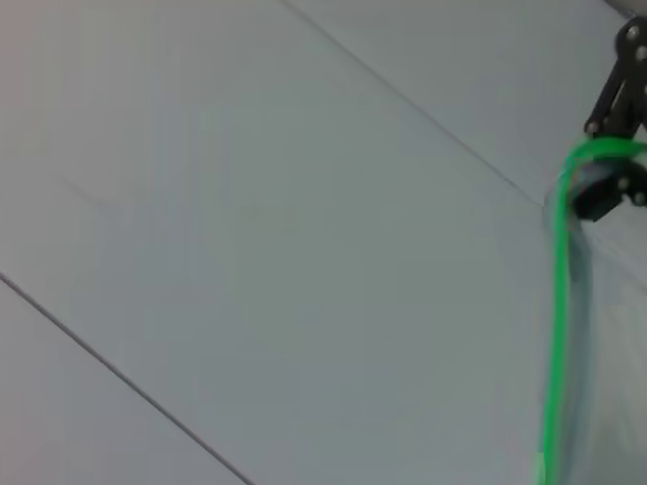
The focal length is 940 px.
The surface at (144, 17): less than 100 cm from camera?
Yes.
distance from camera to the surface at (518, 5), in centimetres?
79.4
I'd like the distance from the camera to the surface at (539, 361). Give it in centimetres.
62.6
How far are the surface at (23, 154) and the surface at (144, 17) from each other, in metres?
0.145
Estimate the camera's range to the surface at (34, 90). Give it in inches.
22.3
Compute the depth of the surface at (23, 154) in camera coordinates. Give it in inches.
21.2
